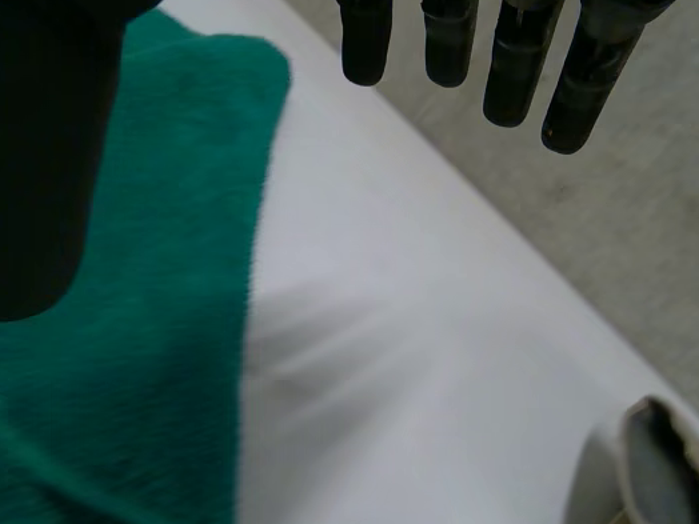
how far between the surface at (x=398, y=250) and the towel at (x=123, y=354)
~259 mm
Please report the distance between the lens and the towel at (x=123, y=354).
~216 mm
What's the distance between the surface at (x=692, y=200) and the surface at (x=159, y=172)?
~557 mm
I want the depth gap: how far behind the surface at (x=159, y=172) is the surface at (x=398, y=250)?
~127 mm
Depth-wise, which is further back, the surface at (x=692, y=200) or the surface at (x=368, y=232)?
the surface at (x=692, y=200)
Estimate the real-world distance between the surface at (x=519, y=414) and the surface at (x=314, y=212).
~205 mm
